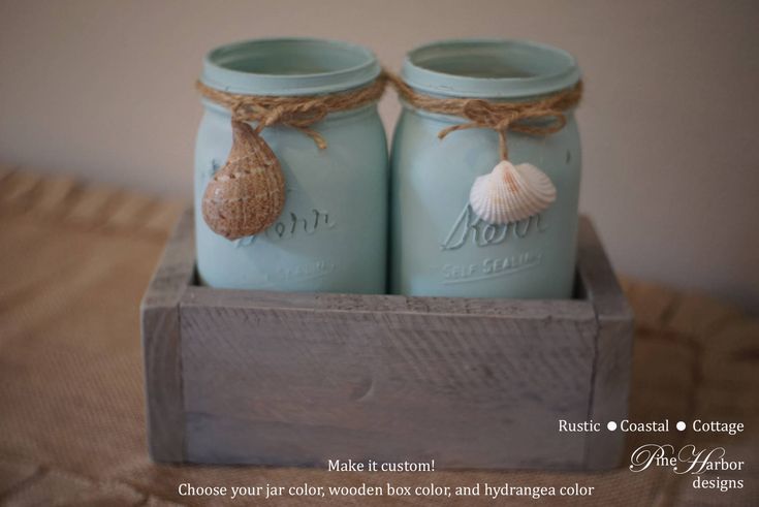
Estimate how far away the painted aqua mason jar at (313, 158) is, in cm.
58.3
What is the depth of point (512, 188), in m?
0.555
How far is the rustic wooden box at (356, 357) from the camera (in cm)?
58.1
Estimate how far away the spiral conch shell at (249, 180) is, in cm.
55.5
